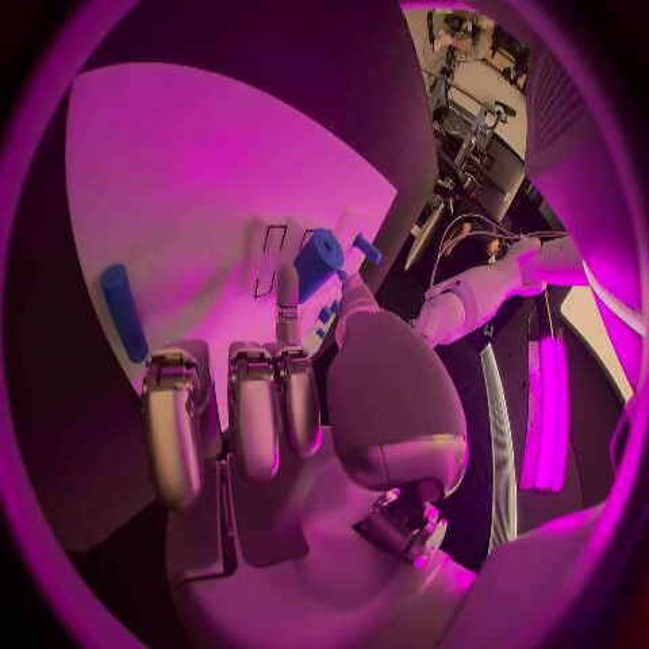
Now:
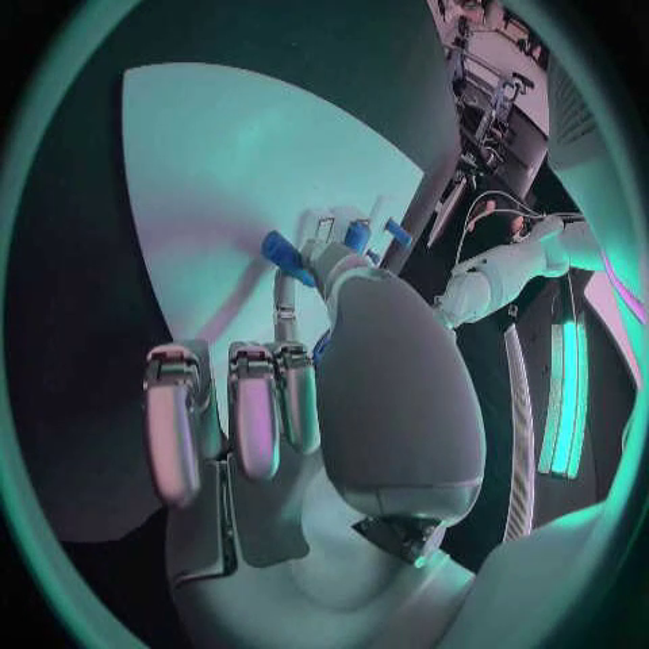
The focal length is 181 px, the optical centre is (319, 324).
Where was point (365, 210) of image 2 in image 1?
[329, 222]
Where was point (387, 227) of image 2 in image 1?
[356, 244]
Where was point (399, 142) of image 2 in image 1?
[367, 154]
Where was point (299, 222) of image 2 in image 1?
[248, 229]
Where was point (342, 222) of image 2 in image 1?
[297, 231]
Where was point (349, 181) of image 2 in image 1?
[308, 189]
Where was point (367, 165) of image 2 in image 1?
[329, 174]
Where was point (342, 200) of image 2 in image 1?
[300, 209]
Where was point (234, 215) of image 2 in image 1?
[172, 217]
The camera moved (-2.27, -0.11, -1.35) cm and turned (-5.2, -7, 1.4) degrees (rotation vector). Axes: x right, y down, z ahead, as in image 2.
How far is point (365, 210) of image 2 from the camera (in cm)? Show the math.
Match in image 1: (329, 222)
Lens distortion: too large to triangulate
Depth ~ 19.1 cm
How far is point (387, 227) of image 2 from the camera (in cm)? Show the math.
Match in image 1: (356, 244)
Lens distortion: too large to triangulate
Depth ~ 24.6 cm
